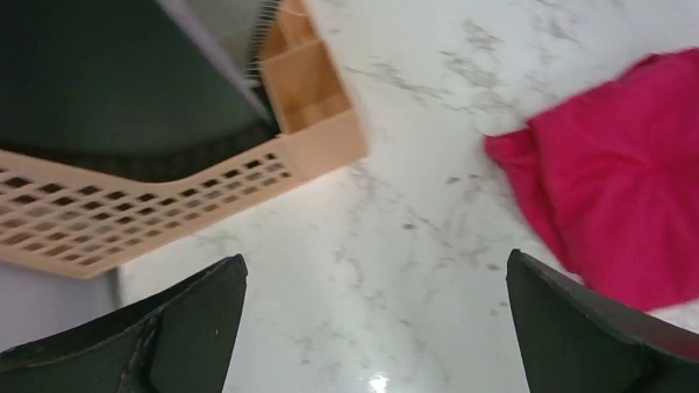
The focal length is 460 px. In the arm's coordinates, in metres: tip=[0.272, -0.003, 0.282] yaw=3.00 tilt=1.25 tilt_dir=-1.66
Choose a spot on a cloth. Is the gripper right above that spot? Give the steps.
Cloth: pixel (626, 174)
Where the gripper would land: (426, 340)
Offset right in the image ≈ 0.180 m
Offset up in the image ≈ 0.134 m
Image right, in the arm's axes = (cos(yaw), sin(yaw)) = (cos(3.00), sin(3.00)) = (-0.990, 0.141)
Image up, in the arm's axes = (-sin(yaw), cos(yaw)) = (-0.141, -0.990)
Move = offset right · image right + offset up · image up = 0.180 · (-0.990, 0.141) + 0.134 · (-0.141, -0.990) = (-0.197, -0.107) m
New position = tip + move = (0.272, -0.003) + (-0.197, -0.107) = (0.075, -0.110) m
Length of the move = √((-0.197)² + (-0.107)²) = 0.224 m
Lined up (within 0.02 m)? 0.224 ≥ 0.02, so no
